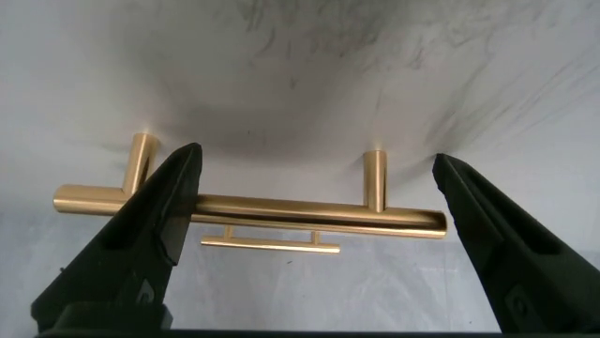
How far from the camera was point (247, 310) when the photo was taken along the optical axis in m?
0.492

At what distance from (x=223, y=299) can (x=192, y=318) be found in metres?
0.054

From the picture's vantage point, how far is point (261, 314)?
491mm

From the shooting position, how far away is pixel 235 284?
501 mm

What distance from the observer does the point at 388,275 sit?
522 mm

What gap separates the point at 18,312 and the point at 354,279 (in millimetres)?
529

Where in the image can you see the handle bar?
(281, 208)

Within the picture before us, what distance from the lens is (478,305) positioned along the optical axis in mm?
523

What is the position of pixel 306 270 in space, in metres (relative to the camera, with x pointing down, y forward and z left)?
(0.168, 0.514, -0.013)

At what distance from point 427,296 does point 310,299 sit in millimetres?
199

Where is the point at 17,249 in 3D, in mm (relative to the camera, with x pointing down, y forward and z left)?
(128, 497, 454)

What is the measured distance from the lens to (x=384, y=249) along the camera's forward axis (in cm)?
53.5

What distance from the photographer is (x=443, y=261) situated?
53.8 cm

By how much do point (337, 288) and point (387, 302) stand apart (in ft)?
0.287

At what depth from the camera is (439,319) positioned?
0.510 meters
